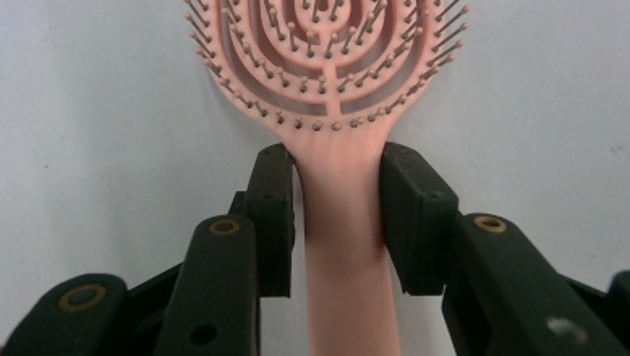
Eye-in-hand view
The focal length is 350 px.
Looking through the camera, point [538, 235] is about 117 millimeters away.
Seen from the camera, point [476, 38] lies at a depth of 112 millimeters.
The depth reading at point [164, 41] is 111 millimeters.
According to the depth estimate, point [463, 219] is 74 millimeters from the camera.
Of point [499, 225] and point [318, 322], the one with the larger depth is point [318, 322].
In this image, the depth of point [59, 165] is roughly 113 millimeters.
